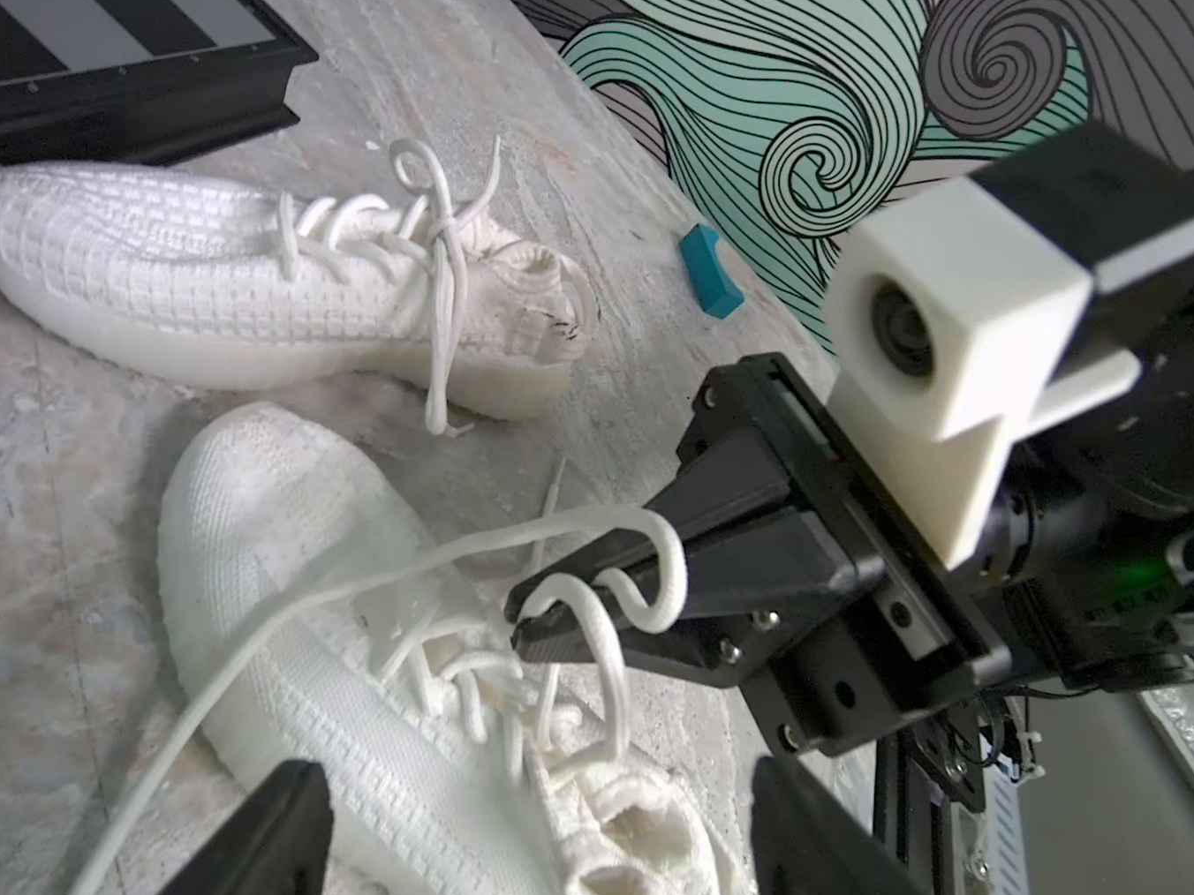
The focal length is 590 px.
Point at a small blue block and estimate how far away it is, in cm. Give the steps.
Position in the image: (717, 295)
Endpoints: (692, 228), (727, 315)
Apparent size = sqrt((727 - 692)**2 + (315 - 228)**2) = 94 px
Physical size ~ 8.1 cm
Distance from the camera = focal length * physical size / apparent size = 590 * 8.1 / 94 = 50.8 cm
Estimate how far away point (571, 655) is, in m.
0.165
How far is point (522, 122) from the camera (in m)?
0.477
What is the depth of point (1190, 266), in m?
0.100
